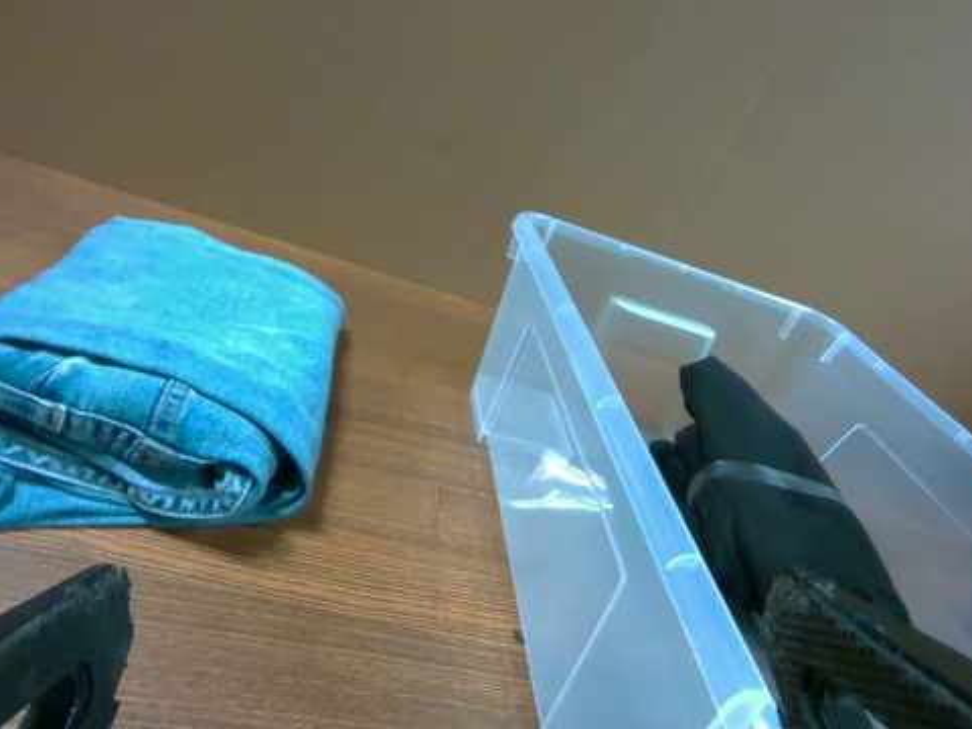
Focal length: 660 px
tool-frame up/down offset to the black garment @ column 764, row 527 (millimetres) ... down 123
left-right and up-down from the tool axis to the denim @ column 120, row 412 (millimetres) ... left 144 and down 70
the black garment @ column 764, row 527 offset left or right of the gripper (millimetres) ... right 140
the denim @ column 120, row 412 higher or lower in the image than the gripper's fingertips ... higher
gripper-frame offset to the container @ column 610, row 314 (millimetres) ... right 112, down 105 and forward 376
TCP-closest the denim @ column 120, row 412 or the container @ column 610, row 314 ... denim
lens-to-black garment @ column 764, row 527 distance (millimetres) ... 296
